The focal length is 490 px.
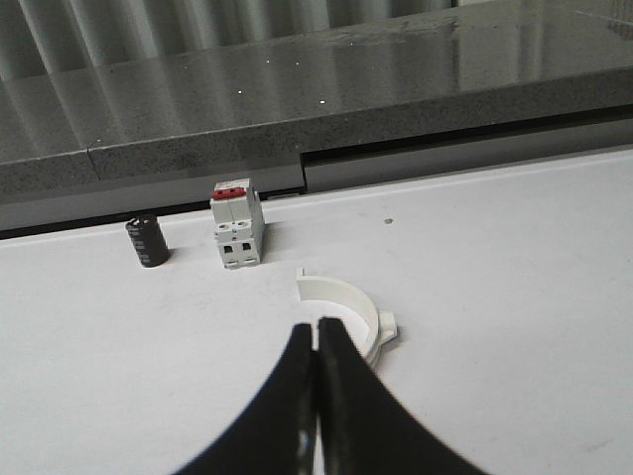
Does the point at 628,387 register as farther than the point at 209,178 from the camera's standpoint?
No

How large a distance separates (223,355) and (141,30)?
880mm

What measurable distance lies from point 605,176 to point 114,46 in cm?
97.4

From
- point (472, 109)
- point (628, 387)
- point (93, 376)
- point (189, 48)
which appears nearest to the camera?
point (628, 387)

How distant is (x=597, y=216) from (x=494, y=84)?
0.172 metres

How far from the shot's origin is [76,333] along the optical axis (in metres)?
0.420

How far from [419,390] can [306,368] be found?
0.247 m

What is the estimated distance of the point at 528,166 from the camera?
21.87 inches

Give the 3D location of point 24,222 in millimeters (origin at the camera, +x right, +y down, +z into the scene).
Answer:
(-359, -18, 603)

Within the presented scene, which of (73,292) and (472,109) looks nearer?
(73,292)

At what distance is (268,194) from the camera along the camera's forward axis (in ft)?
1.936

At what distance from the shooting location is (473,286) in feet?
1.293

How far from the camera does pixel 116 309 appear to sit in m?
0.441

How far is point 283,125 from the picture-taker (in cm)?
52.5

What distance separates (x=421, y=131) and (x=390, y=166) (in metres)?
0.059

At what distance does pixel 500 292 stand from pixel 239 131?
0.312m

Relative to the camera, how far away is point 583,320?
345 millimetres

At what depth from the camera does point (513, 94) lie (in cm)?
50.9

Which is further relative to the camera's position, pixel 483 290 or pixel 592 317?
pixel 483 290

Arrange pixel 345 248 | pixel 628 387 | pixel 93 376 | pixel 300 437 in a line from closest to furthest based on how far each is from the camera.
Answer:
1. pixel 300 437
2. pixel 628 387
3. pixel 93 376
4. pixel 345 248

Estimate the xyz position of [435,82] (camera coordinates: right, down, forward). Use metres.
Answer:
(0.136, -0.178, 0.560)

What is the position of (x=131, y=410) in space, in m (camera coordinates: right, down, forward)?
(-0.127, 0.118, 0.339)

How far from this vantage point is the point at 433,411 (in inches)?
11.88
